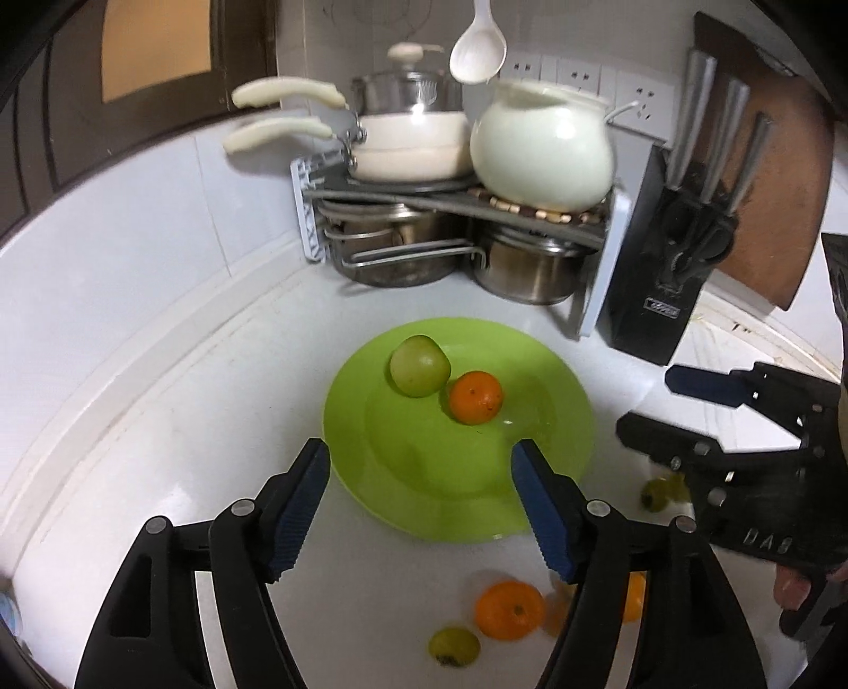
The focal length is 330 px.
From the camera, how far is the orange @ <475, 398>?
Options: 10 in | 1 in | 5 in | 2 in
10 in
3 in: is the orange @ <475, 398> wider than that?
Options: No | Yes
No
